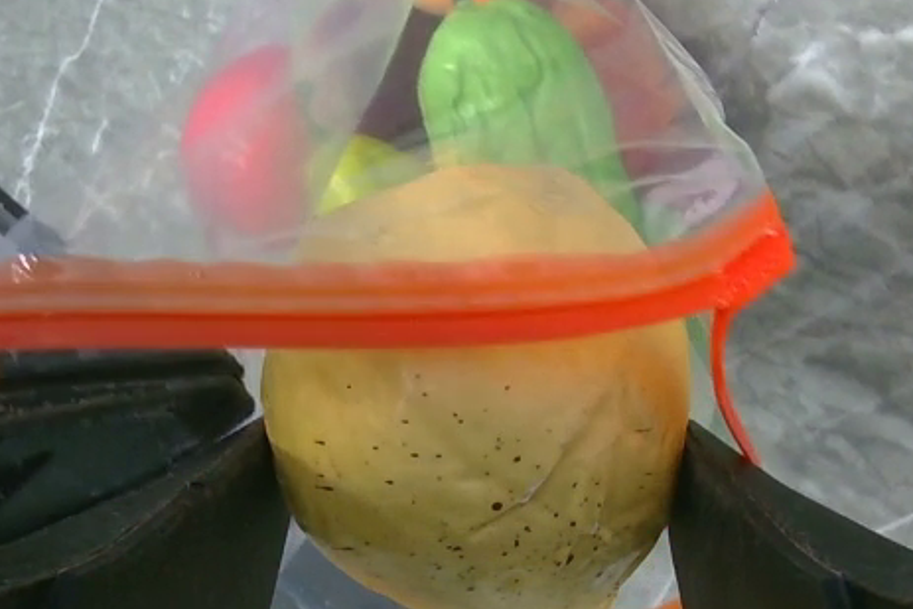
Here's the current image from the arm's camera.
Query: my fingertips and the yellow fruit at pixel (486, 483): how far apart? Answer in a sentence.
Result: The fingertips are 40 mm from the yellow fruit at pixel (486, 483).
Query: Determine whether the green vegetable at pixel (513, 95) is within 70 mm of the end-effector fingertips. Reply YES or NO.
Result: NO
